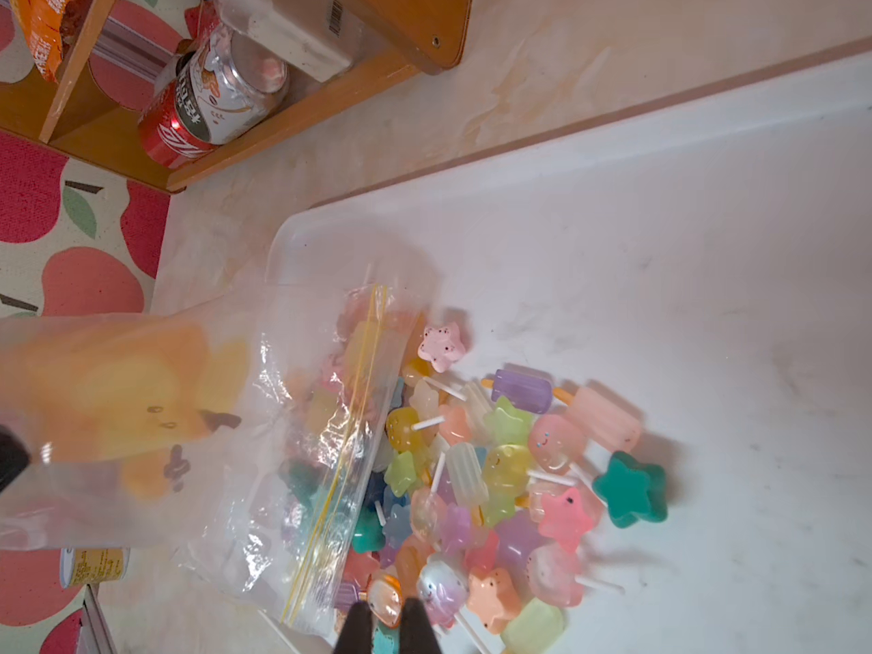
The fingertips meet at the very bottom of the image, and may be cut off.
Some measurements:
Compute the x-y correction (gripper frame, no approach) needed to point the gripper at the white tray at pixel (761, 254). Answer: Move 0.121 metres right and 0.053 metres up.
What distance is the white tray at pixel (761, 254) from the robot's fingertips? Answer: About 0.157 metres straight-line.
